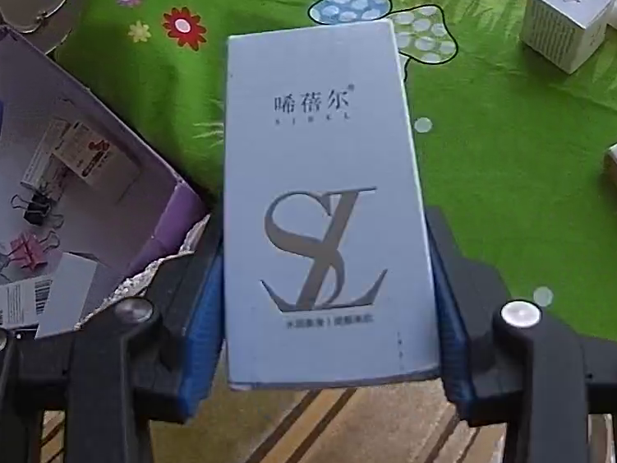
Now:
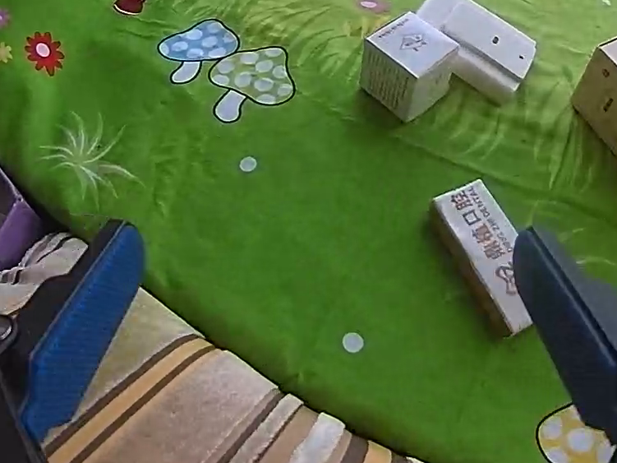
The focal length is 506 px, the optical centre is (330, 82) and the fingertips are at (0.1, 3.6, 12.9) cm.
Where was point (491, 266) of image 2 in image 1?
out of view
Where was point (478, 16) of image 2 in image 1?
out of view
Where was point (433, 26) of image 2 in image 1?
out of view
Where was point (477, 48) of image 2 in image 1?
out of view
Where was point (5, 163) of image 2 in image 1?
[157, 144]
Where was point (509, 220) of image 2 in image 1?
out of view
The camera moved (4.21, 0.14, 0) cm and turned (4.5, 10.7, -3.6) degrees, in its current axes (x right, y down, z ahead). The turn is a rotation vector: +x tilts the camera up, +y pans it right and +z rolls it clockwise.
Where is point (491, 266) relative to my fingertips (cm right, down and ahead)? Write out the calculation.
Match in image 1: out of view, so can't triangulate
Depth ~ 21.7 cm
Right of the camera ~ 7.5 cm
Down from the camera ~ 8.6 cm
Offset = (right, down, depth) - fingertips = (7.5, 8.6, 21.7) - (0.1, 3.6, 12.9) = (7.4, 5.0, 8.8) cm
Would the fingertips close on that exact spot? no
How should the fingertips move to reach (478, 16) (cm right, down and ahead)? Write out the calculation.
Match in image 1: out of view, so can't triangulate
Depth ~ 32.7 cm
Right of the camera ~ 9.9 cm
Down from the camera ~ -4.4 cm
Offset = (right, down, depth) - fingertips = (9.9, -4.4, 32.7) - (0.1, 3.6, 12.9) = (9.8, -8.0, 19.8) cm
Would the fingertips close on that exact spot? no
